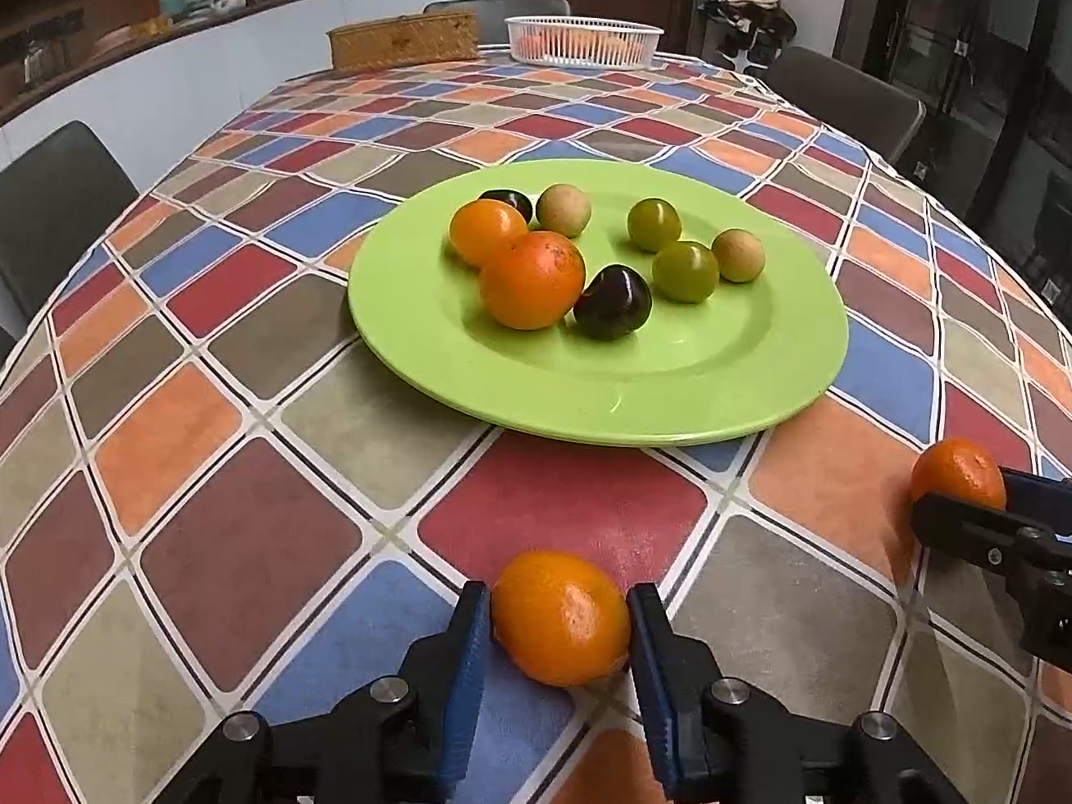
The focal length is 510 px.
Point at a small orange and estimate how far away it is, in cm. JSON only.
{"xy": [561, 619], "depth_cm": 10.4}
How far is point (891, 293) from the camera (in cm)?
24.7
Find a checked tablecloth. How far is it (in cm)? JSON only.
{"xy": [253, 536], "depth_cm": 13.9}
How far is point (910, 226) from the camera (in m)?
0.330
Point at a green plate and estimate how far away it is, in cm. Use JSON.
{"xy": [647, 396], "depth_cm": 16.0}
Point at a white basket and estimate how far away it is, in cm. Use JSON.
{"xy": [583, 41], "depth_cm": 57.7}
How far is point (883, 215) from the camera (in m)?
0.331
